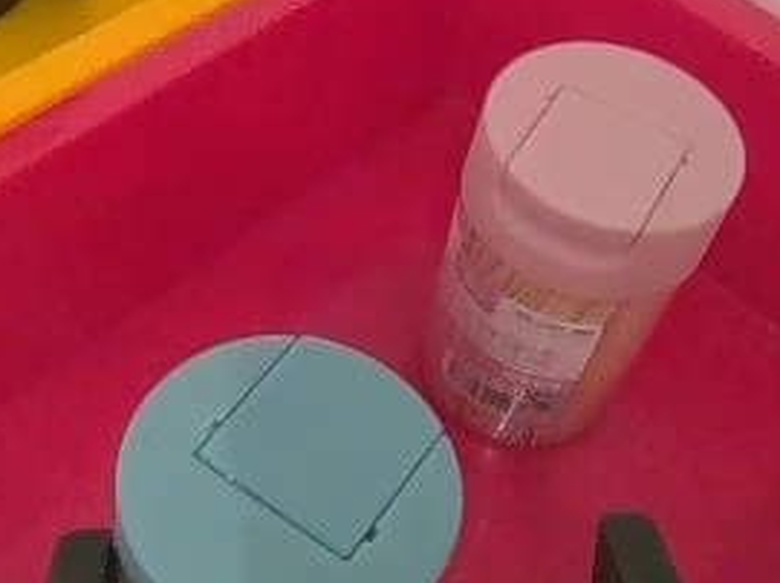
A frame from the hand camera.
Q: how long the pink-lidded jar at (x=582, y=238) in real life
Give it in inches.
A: around 3.5 inches
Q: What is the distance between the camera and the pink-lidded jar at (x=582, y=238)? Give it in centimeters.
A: I'd say 19.9 centimeters.
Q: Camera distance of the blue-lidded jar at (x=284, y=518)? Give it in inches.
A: The blue-lidded jar at (x=284, y=518) sits about 5.9 inches away.
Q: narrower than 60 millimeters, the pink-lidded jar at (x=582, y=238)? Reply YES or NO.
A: YES.
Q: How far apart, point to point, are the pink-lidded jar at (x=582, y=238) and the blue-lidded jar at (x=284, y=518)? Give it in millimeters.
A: Approximately 81 millimeters.
